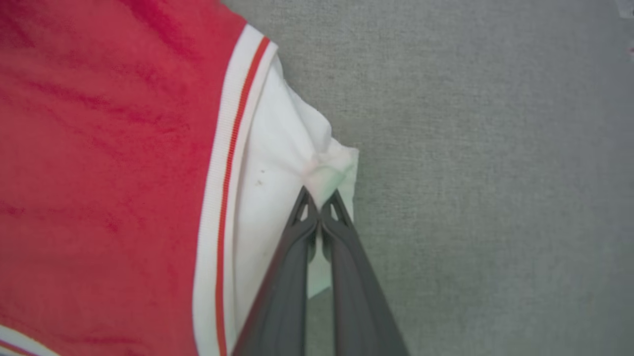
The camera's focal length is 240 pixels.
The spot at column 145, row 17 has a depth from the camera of 0.122 metres.
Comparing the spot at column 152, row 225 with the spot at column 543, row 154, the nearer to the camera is the spot at column 152, row 225.
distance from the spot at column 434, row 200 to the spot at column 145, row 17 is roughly 0.185 metres
